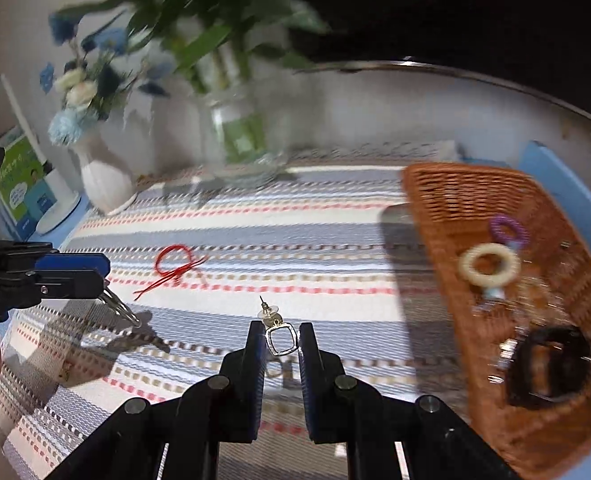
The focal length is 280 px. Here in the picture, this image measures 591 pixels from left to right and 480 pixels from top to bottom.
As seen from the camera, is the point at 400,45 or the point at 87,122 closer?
the point at 400,45

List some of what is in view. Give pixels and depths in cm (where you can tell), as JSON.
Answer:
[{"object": "square-looped earring", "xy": [281, 343]}, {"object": "striped cloth", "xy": [328, 231], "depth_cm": 30.4}, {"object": "wicker basket", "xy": [453, 196], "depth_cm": 26.2}]

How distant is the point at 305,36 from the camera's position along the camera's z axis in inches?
9.43

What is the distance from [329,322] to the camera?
222 millimetres

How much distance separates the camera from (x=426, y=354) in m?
0.18

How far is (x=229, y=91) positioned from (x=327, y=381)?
1.070ft

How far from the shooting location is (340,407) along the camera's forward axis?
70 mm

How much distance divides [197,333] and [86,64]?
1.530 ft

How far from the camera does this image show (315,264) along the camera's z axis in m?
0.27

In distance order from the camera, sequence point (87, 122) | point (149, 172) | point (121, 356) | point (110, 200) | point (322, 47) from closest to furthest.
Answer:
point (121, 356) → point (322, 47) → point (87, 122) → point (110, 200) → point (149, 172)

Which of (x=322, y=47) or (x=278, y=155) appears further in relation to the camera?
(x=278, y=155)

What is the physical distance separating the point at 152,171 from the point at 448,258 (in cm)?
56.4

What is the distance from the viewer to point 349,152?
425mm

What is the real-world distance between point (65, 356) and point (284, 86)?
0.48m

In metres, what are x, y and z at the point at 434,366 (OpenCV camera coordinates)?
(0.109, 0.094, 0.175)

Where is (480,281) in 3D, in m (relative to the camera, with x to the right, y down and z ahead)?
(0.151, 0.030, 0.186)

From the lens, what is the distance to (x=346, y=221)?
1.026 feet

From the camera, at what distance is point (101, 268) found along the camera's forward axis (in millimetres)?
154
